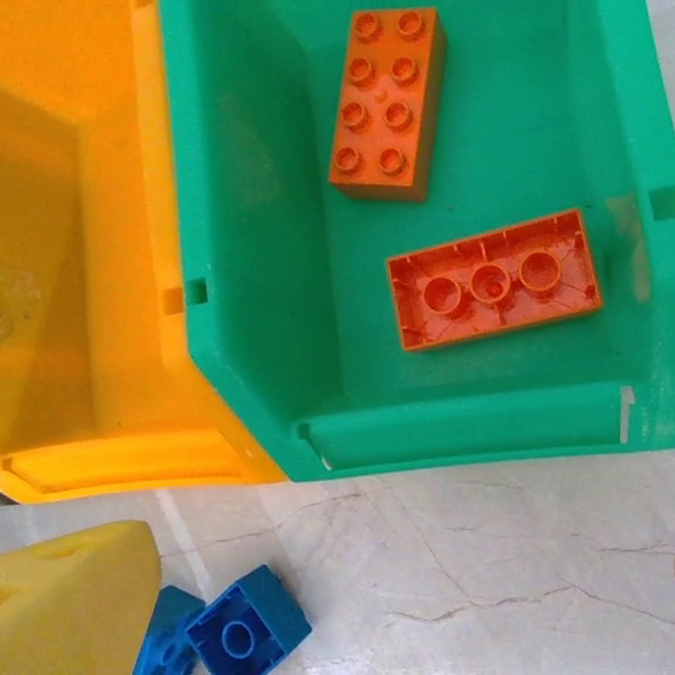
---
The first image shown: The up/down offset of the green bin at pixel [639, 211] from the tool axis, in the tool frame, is 2 in up.
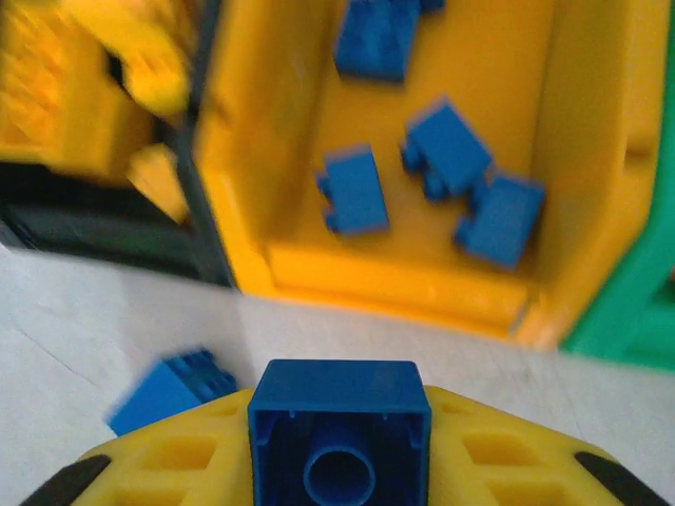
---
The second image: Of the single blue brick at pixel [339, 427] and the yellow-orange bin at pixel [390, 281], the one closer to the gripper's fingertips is the single blue brick.
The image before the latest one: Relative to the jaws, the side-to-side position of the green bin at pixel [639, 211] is 2 in to the right.
